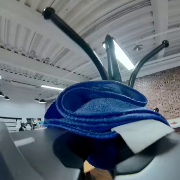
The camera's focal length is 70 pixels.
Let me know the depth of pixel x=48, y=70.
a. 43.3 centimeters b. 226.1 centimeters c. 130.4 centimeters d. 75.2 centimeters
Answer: b
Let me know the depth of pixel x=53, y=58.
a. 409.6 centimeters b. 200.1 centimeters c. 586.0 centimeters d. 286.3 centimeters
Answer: b
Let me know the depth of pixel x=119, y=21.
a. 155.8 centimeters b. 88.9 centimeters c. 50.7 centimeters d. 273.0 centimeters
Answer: b
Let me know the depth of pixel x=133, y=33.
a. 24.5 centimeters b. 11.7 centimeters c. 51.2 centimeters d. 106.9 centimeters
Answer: d
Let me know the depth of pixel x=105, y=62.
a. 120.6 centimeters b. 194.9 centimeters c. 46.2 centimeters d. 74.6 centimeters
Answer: b
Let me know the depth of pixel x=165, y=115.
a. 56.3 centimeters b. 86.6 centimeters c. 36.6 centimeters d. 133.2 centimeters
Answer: d
